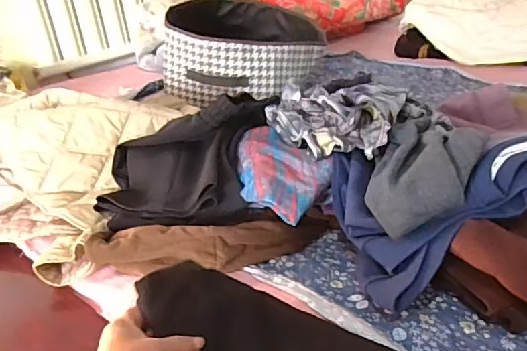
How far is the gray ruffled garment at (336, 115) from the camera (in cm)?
74.1
